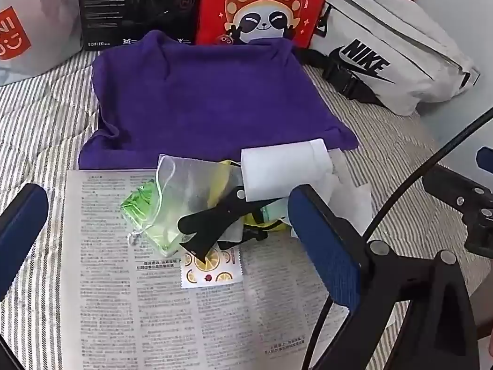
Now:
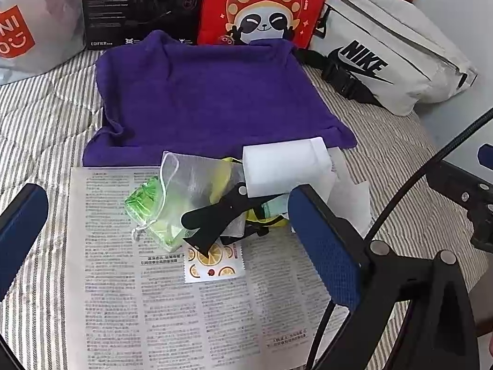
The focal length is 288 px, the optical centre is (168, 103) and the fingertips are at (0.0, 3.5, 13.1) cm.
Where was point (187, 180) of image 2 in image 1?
[183, 184]
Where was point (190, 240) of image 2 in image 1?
[187, 244]
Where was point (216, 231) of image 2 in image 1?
[213, 236]
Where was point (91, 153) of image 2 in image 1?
[86, 156]
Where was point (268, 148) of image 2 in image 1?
[268, 151]
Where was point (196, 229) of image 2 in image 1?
[193, 234]
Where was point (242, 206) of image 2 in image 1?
[240, 210]
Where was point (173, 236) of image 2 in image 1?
[170, 241]
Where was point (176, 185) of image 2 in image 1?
[172, 189]
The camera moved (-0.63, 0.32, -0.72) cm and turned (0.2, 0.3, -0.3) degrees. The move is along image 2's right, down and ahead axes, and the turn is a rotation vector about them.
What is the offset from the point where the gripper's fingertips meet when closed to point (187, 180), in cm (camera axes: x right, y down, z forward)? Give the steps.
Match in image 1: (183, 184)
Lens distortion: small
With the camera's turn undone = (183, 184) rotated by (-0.2, -0.3, 0.3) degrees = (181, 185)
Shift in x = 181 - 187 = -6 px, too small to triangulate
Depth ≈ 30.8 cm
Right of the camera ≈ 2.0 cm
Down from the camera ≈ 8.4 cm
Offset = (right, down, depth) - fingertips = (2.0, 8.4, 30.8) - (0.0, 3.5, 13.1) = (2.0, 4.9, 17.7) cm
Between the fingers? no
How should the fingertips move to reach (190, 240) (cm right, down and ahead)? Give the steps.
Match in image 1: (187, 244)
Lens distortion: too large to triangulate
Depth ≈ 26.7 cm
Right of the camera ≈ 2.2 cm
Down from the camera ≈ 13.7 cm
Offset = (right, down, depth) - fingertips = (2.2, 13.7, 26.7) - (0.0, 3.5, 13.1) = (2.2, 10.2, 13.6) cm
Between the fingers? no
